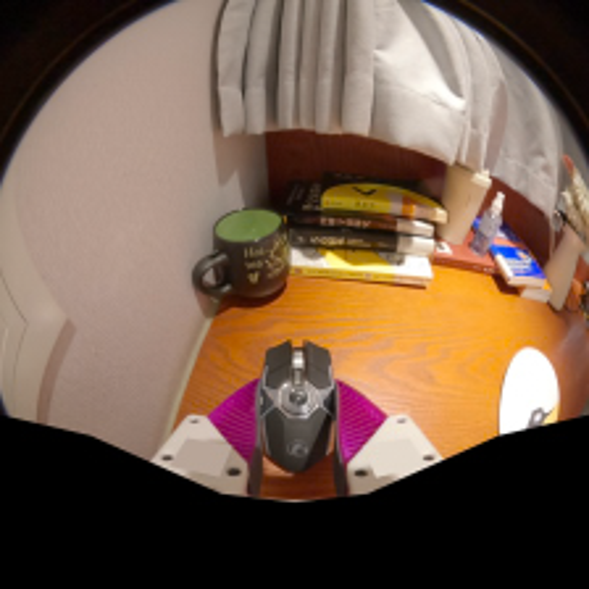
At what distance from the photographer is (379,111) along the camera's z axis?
161mm

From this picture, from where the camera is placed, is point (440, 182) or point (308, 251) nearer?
point (308, 251)

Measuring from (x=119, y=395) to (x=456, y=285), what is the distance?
456mm

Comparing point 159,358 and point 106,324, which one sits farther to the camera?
point 159,358

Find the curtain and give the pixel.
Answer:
(356, 80)

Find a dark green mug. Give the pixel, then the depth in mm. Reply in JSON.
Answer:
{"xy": [245, 256], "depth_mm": 235}

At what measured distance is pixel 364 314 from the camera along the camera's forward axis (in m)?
0.283

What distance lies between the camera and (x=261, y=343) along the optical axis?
0.852ft

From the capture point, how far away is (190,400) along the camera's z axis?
20.9cm

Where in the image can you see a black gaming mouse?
(295,408)

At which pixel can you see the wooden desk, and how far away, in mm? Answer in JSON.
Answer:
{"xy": [395, 329], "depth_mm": 265}

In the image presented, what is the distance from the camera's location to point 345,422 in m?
0.098

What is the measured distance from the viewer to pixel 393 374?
0.224 meters

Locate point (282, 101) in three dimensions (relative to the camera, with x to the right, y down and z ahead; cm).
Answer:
(-1.5, -23.4, 20.5)

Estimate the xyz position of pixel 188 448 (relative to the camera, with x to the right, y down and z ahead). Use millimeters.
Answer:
(-44, 64, 71)

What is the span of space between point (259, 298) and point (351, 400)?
0.212m

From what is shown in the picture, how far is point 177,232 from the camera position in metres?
0.196

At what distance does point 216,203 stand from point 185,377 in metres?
0.212

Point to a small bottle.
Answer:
(490, 211)

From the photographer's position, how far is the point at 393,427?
0.283ft

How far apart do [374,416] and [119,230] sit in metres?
0.197

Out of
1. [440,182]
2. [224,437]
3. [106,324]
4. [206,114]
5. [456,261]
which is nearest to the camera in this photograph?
[224,437]
